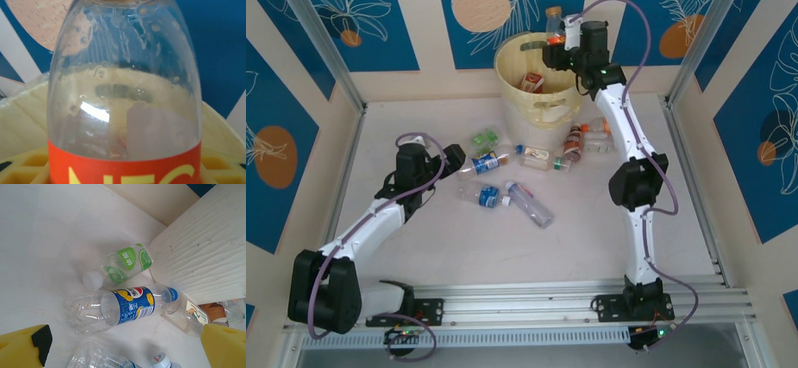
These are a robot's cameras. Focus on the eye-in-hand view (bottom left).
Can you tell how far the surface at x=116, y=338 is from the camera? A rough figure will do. 26 cm
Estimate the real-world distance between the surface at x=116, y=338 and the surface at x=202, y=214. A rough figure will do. 27 cm
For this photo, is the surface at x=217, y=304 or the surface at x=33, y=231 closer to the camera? the surface at x=33, y=231
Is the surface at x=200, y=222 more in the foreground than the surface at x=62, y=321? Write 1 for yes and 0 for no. 0
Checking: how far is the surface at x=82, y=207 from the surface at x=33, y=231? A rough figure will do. 13 cm
